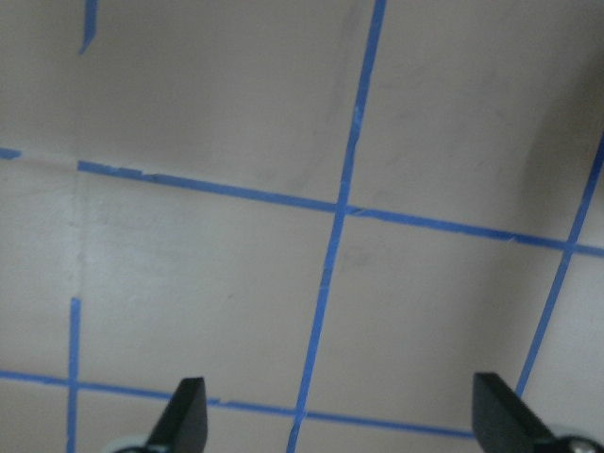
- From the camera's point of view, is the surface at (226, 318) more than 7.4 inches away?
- Yes
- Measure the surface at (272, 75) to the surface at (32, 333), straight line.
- Approximately 14.0 inches.
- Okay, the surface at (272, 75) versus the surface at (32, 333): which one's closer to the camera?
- It looks like the surface at (272, 75) is nearer.
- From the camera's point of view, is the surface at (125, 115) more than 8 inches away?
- Yes
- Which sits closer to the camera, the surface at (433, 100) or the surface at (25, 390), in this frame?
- the surface at (433, 100)
